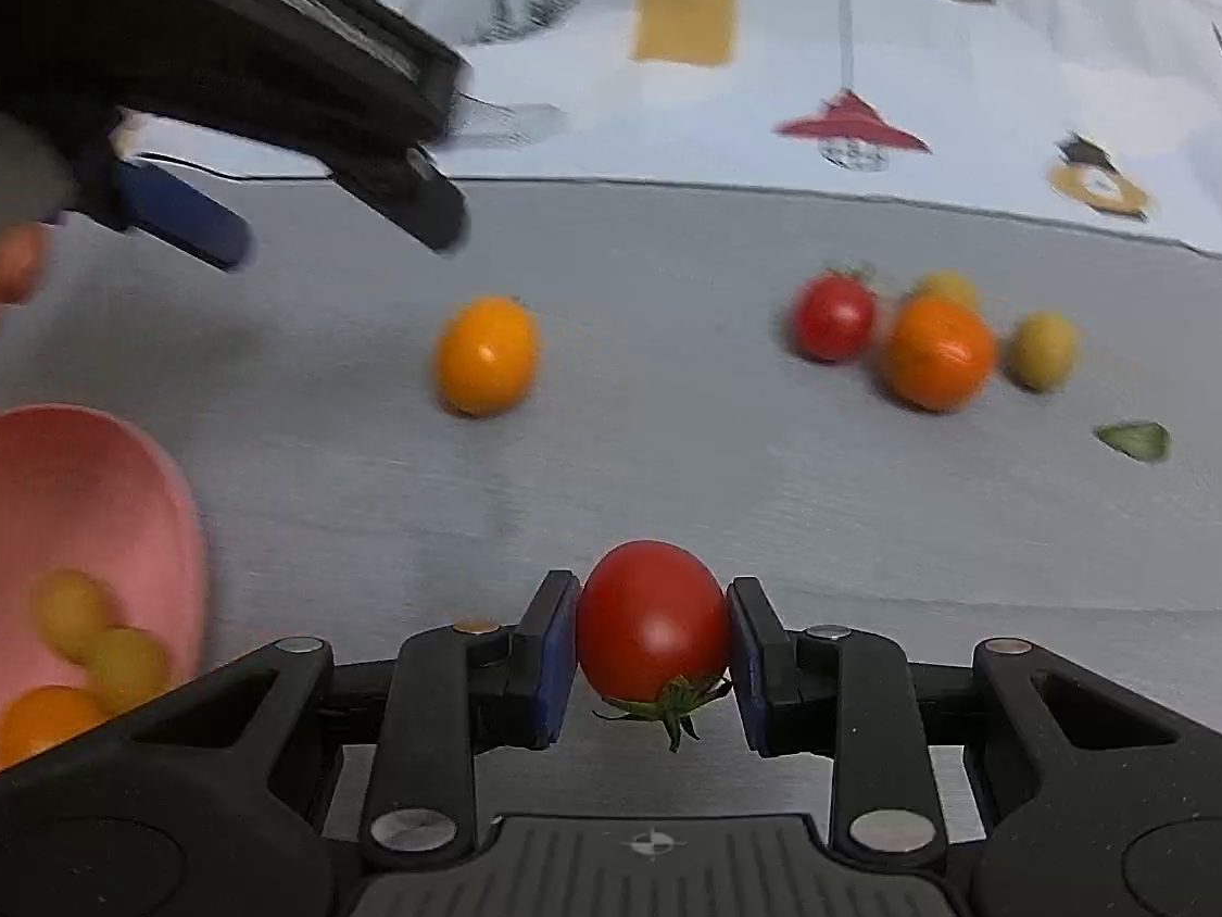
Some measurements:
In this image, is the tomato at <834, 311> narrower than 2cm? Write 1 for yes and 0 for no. 0
